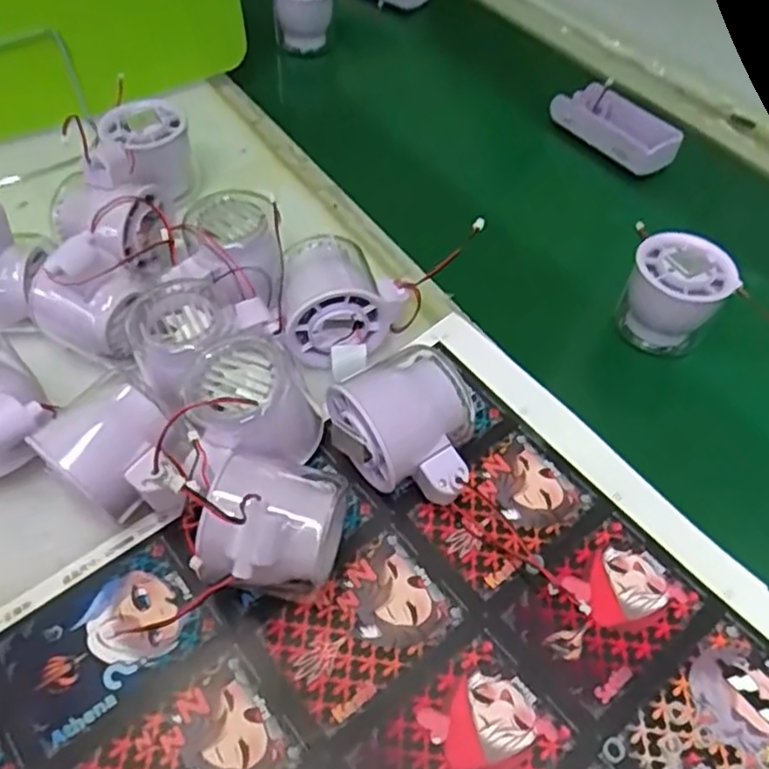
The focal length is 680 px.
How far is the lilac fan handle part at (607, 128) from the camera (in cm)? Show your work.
Endpoints: (558, 94), (669, 164)
True size ≈ 11.1 cm
Apparent size = √((669 - 558)² + (164 - 94)²) = 131 px
Depth = focal length · true size / apparent size = 680 · 11.1 / 131 = 57.6 cm
